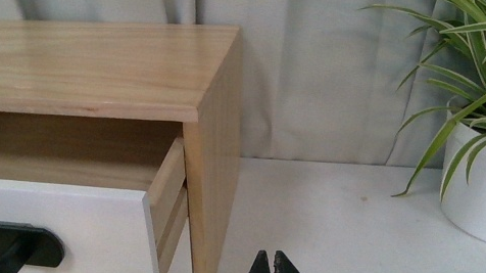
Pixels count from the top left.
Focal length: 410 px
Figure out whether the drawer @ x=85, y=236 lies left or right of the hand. left
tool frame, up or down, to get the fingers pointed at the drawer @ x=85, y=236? down
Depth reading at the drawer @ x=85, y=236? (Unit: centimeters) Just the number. 22.7
